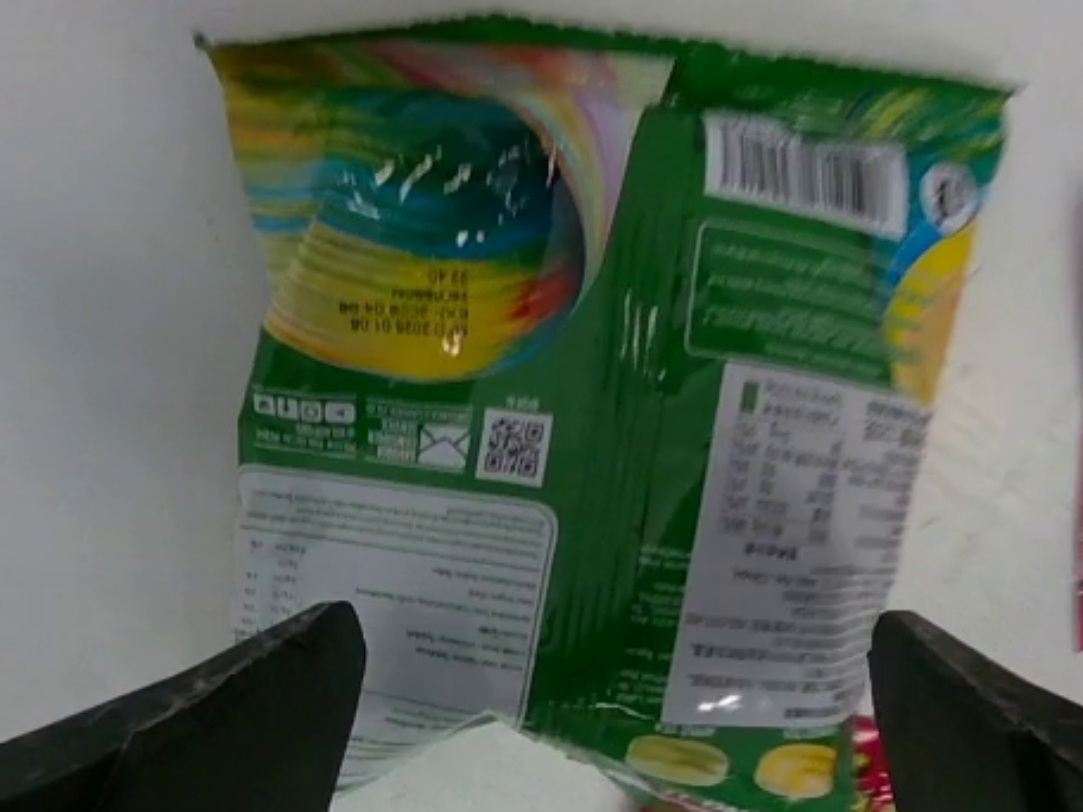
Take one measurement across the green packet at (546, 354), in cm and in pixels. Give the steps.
Actual size ≈ 12.2 cm
Opposite edges: (461, 728), (620, 34)
Size in pixels = √((620 − 461)² + (728 − 34)²) = 712 px
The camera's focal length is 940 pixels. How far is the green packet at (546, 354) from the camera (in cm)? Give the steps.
Depth = focal length × actual size ÷ size in pixels = 940 × 12.2 ÷ 712 = 16.1 cm
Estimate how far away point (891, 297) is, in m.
0.16
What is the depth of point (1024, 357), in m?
0.19
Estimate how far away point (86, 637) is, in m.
0.19
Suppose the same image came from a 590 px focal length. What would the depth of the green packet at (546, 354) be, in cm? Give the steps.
Depth = focal length × actual size ÷ size in pixels = 590 × 12.2 ÷ 712 = 10.1 cm
